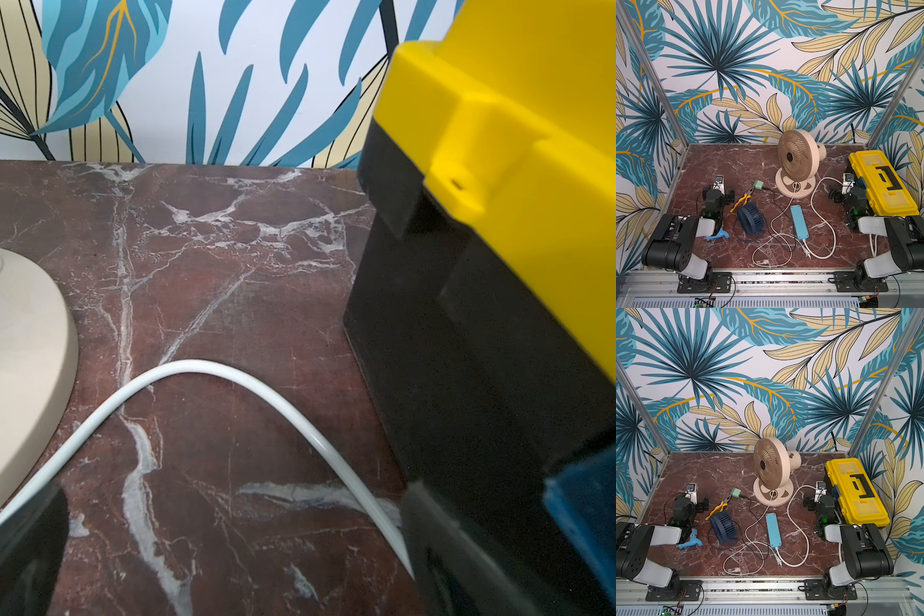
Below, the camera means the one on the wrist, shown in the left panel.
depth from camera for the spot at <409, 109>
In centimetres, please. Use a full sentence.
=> Measured from the camera, the spot at <409, 109> is 14.1cm away.
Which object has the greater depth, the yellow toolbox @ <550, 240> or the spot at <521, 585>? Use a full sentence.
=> Comparing the yellow toolbox @ <550, 240> with the spot at <521, 585>, the object at greater depth is the yellow toolbox @ <550, 240>.
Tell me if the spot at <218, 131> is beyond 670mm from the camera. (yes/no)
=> No.
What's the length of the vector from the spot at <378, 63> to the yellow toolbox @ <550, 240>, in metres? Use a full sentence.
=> Measured in 3D, the distance from the spot at <378, 63> to the yellow toolbox @ <550, 240> is 0.374m.
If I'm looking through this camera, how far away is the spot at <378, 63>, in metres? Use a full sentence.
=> In this image, the depth of the spot at <378, 63> is roughly 0.390m.
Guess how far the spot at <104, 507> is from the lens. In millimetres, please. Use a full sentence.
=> Looking through the camera, the spot at <104, 507> is about 155mm away.
